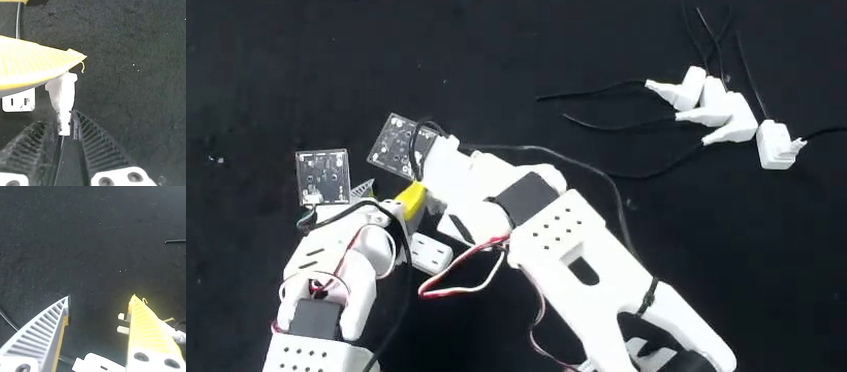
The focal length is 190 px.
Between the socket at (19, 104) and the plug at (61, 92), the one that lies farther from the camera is the socket.
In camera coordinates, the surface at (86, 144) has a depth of 3.8in.
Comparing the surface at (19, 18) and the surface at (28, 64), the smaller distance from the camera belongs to the surface at (28, 64).
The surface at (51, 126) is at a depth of 4.4in.
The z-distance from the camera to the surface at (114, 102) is 8.4in.
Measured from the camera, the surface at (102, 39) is 8.1in away.
